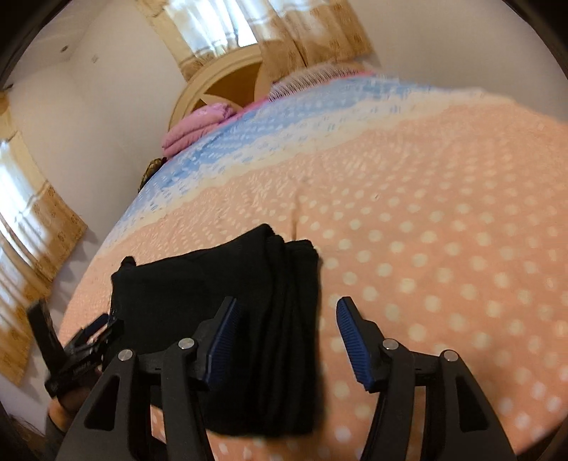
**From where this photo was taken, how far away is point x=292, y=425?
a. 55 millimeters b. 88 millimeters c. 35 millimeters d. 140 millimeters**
b

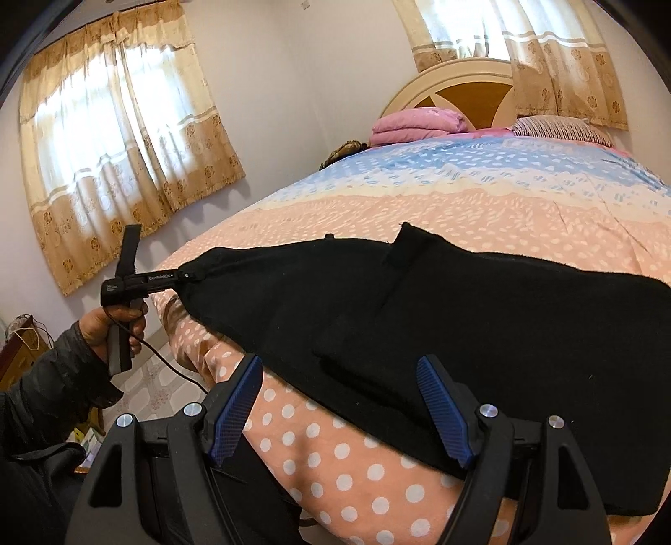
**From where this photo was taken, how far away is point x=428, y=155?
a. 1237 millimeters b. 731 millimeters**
b

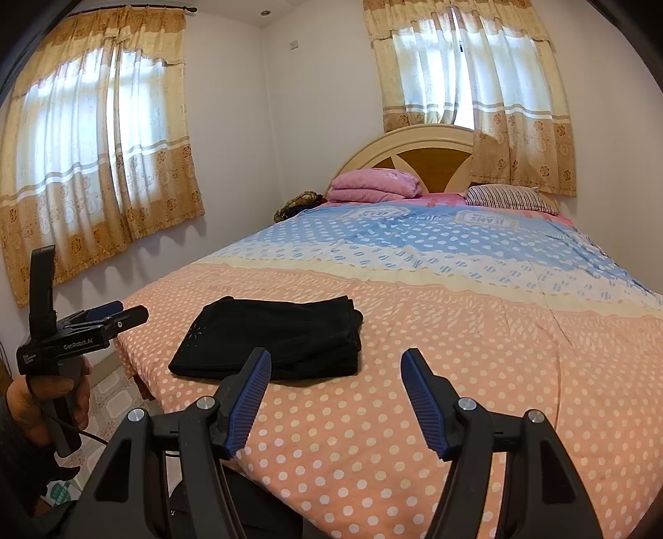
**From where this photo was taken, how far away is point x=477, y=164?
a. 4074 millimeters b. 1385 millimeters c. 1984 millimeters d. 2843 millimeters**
b

